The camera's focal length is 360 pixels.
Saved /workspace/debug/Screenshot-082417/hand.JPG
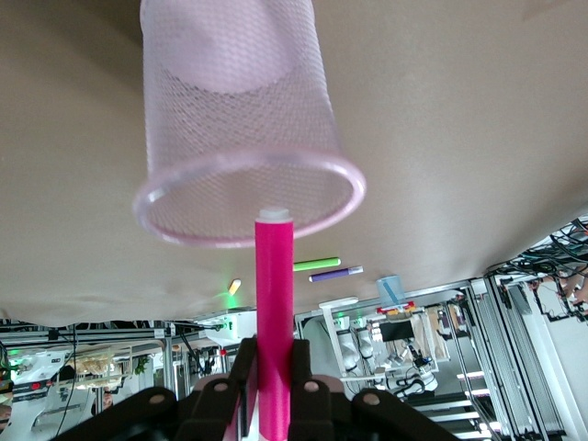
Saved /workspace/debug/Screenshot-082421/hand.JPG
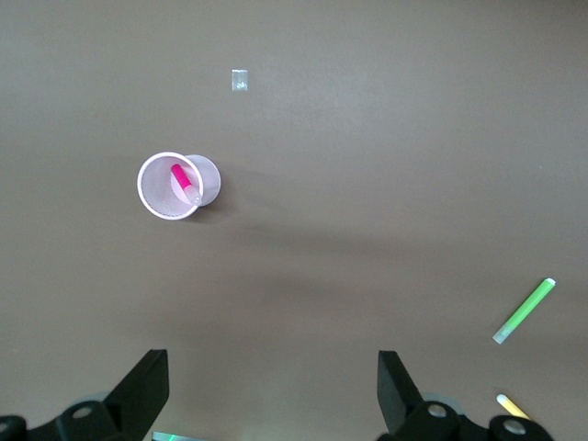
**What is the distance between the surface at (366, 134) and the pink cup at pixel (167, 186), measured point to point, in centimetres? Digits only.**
31.3

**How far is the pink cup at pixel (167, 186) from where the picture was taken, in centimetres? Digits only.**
54.7

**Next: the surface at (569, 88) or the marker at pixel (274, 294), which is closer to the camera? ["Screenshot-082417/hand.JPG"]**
marker at pixel (274, 294)

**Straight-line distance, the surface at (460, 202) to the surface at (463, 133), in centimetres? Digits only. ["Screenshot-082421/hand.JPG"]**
10.3

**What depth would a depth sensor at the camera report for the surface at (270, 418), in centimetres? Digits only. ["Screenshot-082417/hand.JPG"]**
14.9

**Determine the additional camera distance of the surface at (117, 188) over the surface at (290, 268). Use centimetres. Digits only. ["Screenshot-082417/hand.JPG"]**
15.8

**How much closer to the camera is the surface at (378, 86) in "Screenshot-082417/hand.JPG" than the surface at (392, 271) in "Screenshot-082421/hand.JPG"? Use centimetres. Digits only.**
34.0

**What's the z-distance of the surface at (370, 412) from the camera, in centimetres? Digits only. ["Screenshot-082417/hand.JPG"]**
10.3

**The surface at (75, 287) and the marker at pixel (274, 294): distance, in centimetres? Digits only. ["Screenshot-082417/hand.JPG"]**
58.4

